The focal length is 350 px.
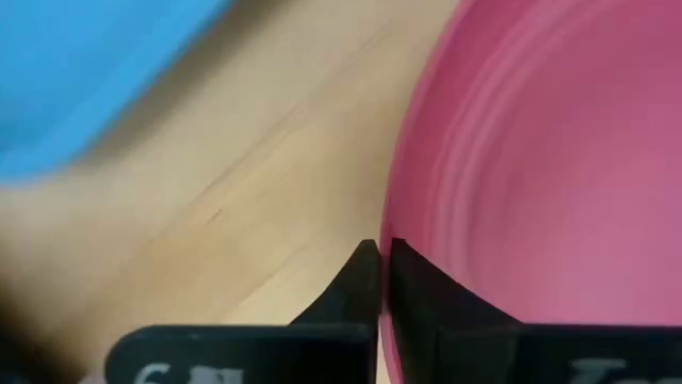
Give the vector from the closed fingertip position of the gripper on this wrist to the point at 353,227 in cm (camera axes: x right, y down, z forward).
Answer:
(-0.6, -0.6, 3.2)

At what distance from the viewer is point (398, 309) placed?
79mm

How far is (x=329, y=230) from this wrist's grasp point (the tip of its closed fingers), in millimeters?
36

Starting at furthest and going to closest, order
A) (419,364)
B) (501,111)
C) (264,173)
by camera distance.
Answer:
(264,173)
(501,111)
(419,364)

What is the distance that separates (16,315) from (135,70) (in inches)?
5.20

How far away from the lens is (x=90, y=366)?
0.543ft

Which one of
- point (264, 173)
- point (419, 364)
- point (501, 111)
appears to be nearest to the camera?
point (419, 364)

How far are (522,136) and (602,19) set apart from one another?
46mm

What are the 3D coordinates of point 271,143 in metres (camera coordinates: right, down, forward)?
(-0.029, -0.020, 0.136)

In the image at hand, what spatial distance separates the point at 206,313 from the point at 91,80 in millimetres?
107

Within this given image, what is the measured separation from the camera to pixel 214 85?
133 mm

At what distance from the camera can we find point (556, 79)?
11.8 cm

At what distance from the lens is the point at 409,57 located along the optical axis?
0.415ft

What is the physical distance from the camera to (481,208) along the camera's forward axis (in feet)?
0.41

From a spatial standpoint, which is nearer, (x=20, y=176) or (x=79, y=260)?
(x=20, y=176)

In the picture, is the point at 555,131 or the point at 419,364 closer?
the point at 419,364

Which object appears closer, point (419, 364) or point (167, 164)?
point (419, 364)

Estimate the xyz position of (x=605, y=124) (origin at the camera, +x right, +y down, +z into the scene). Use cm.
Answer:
(9.4, -2.5, 12.3)

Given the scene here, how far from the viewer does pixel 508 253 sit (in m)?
0.13

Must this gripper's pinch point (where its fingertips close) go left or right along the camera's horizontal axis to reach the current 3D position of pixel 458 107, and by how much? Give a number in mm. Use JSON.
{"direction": "right", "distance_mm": 29}

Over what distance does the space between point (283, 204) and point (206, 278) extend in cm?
4.9

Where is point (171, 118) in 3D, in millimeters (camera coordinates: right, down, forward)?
(-69, -30, 137)

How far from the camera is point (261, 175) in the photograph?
0.456 ft

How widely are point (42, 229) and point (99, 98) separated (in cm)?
6.8

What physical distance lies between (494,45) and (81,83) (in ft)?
0.51

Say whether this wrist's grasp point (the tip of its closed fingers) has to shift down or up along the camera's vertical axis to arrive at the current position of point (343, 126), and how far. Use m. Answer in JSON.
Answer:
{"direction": "up", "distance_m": 0.045}

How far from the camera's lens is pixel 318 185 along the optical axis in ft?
0.45
